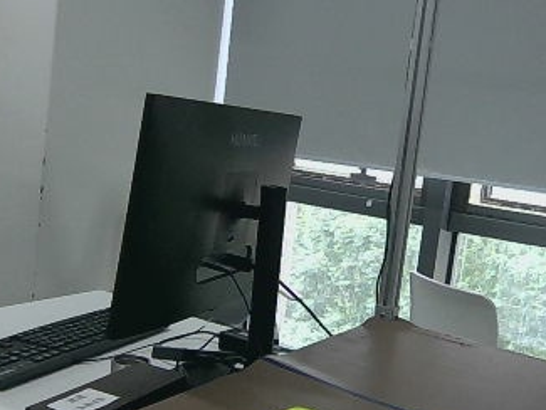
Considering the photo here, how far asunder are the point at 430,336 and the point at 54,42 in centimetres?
150.7

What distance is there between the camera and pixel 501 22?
2.512 meters

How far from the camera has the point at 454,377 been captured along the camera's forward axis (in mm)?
1098

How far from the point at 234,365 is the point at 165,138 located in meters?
0.410

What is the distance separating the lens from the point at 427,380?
3.503 feet

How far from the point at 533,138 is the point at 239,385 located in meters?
1.799

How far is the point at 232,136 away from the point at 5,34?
1.459 m

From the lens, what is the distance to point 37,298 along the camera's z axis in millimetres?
2369

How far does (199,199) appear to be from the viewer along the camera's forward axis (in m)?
1.108

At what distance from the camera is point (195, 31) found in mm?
2822

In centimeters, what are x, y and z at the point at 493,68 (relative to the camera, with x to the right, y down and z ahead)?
(72.0, -44.8, 253.1)

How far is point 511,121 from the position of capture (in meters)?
2.512

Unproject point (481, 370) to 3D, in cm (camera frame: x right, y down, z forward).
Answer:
(30.8, 24.5, 113.9)

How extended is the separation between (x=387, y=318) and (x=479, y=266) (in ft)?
5.067

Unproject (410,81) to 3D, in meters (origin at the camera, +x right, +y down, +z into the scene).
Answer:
(0.240, -0.215, 1.354)

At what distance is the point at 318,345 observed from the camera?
1181 mm

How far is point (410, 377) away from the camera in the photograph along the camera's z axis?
42.35 inches

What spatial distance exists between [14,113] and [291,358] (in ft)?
5.169
